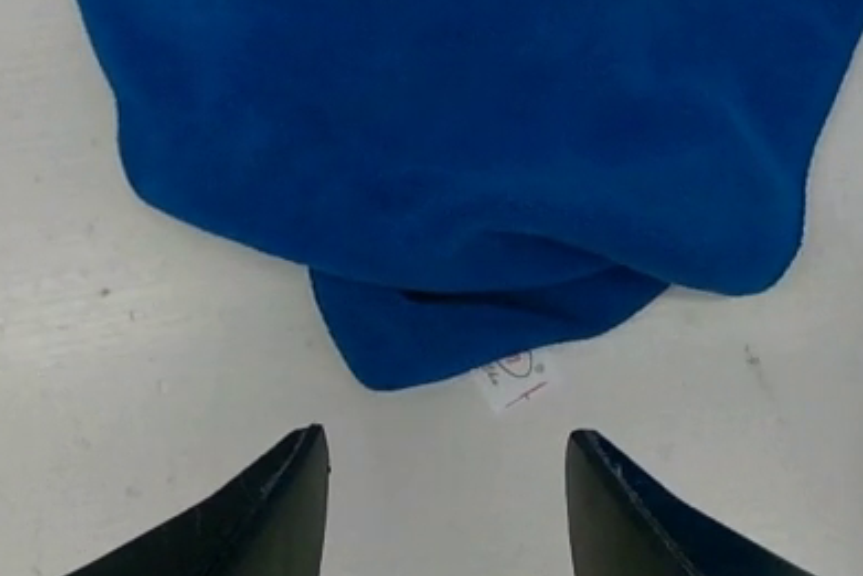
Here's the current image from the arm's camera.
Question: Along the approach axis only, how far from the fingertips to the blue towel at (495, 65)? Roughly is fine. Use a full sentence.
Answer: For the fingertips to be even with the blue towel, the arm must advance 0.12 m.

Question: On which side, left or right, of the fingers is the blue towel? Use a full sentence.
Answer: With the gripper as reference, the blue towel sits to the right.

